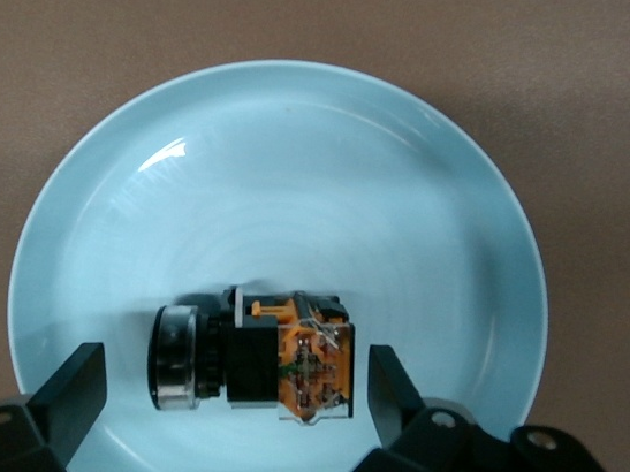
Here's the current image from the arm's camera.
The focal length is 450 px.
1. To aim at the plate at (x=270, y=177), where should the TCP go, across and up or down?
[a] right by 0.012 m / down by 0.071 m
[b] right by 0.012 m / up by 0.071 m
[b] right by 0.012 m / up by 0.071 m
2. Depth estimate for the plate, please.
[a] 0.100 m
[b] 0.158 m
[b] 0.158 m
